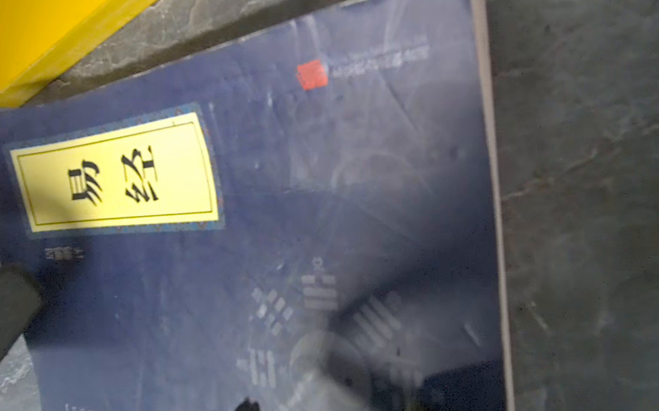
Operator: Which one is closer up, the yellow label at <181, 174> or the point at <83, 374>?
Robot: The yellow label at <181, 174> is closer to the camera.
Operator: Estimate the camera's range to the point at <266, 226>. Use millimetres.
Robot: Roughly 109 millimetres from the viewpoint.
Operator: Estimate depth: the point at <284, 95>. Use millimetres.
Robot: Estimated at 100 millimetres.
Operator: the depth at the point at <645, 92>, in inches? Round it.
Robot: I'd estimate 3 inches.
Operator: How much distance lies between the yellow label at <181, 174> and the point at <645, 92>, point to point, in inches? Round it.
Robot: 5 inches
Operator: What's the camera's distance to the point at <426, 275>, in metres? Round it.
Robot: I'd say 0.09 metres.
